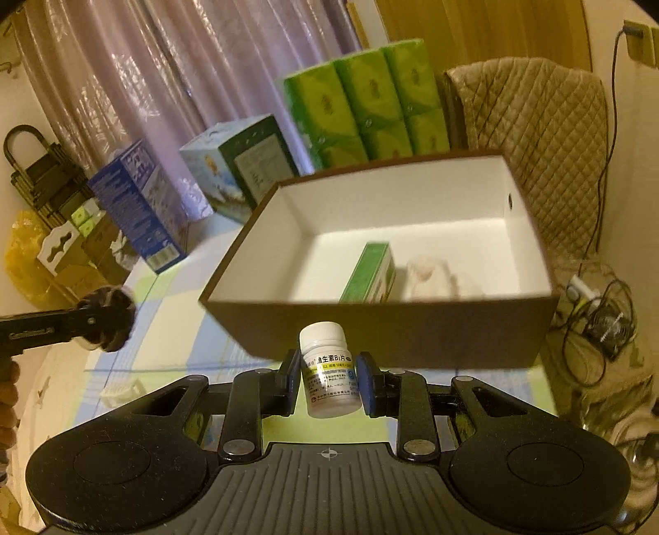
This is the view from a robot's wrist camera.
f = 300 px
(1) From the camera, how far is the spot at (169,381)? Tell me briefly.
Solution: The spot at (169,381) is at a depth of 0.413 metres.
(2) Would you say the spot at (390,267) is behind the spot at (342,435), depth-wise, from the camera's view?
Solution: Yes
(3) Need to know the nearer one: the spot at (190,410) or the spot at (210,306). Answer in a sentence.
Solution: In the comparison between the spot at (190,410) and the spot at (210,306), the closer to the camera is the spot at (190,410).
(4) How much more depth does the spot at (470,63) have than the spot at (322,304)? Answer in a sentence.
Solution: Subtracting the depth of the spot at (322,304) from that of the spot at (470,63) gives 0.206 metres.
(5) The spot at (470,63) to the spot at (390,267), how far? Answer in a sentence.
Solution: The 3D distance between the spot at (470,63) and the spot at (390,267) comes to 0.484 metres.
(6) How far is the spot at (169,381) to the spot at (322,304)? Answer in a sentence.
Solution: The 3D distance between the spot at (169,381) and the spot at (322,304) comes to 0.319 metres.
